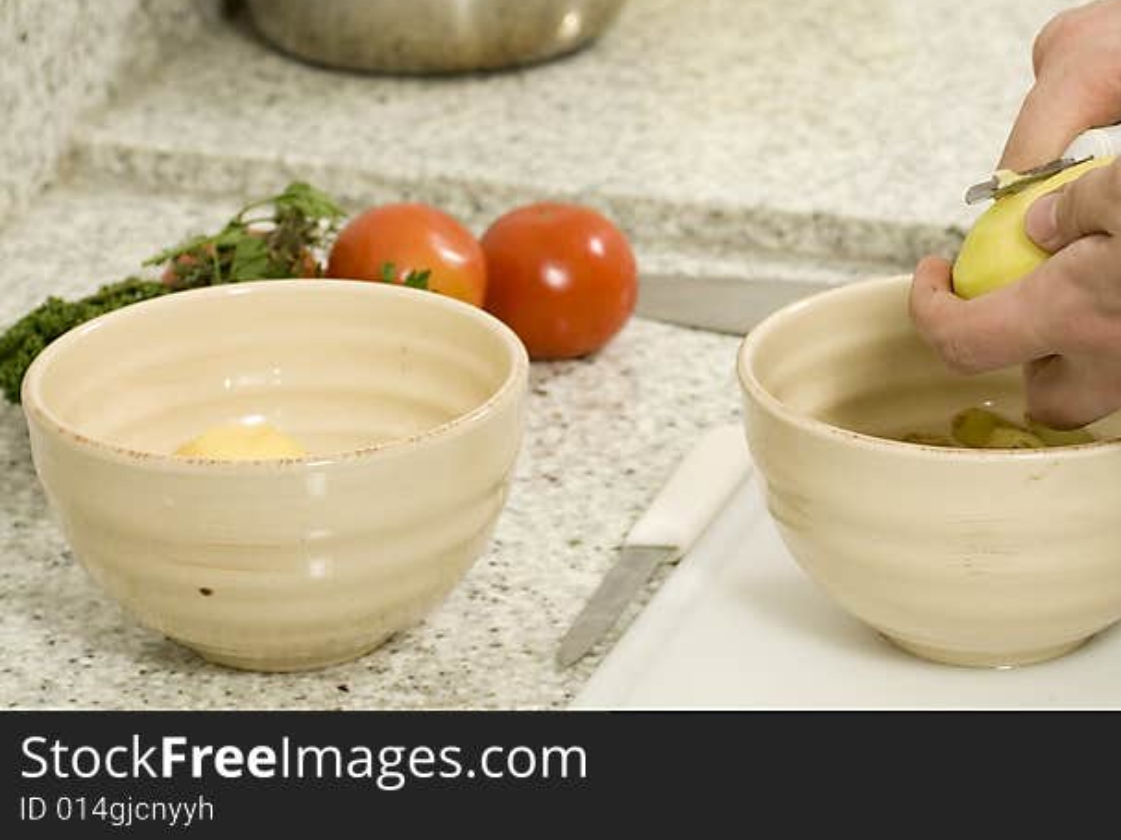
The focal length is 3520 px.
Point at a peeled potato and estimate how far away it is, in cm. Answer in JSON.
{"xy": [1016, 259], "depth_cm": 108.7}
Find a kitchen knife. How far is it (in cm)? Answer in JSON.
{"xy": [662, 532], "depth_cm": 116.2}
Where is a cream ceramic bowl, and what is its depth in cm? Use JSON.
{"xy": [281, 519], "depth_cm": 103.1}
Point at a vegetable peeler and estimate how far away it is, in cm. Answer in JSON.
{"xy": [1077, 154], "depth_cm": 112.8}
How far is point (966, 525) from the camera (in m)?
1.039
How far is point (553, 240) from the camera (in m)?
1.285
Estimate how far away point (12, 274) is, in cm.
136.6
